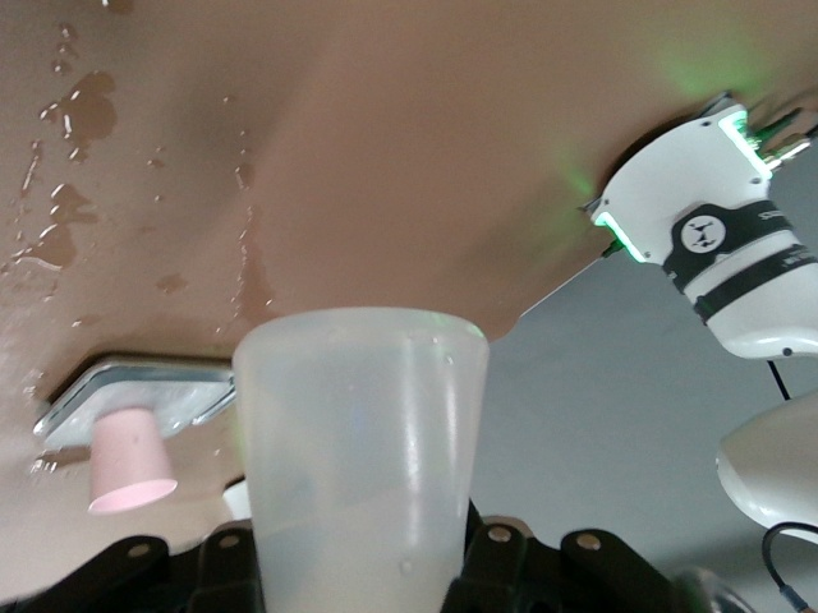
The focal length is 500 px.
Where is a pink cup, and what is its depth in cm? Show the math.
Location: (131, 457)
Opposite edges: (107, 414), (136, 507)
Apparent size = √((136 - 107)² + (507 - 414)²) = 97 px
True size ≈ 9.9 cm
Depth = focal length · true size / apparent size = 500 · 9.9 / 97 = 51.0 cm
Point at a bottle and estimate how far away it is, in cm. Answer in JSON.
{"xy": [362, 450], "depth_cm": 11.0}
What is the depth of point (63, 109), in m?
0.262
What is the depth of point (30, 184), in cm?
29.3
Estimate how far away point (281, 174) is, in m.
0.366
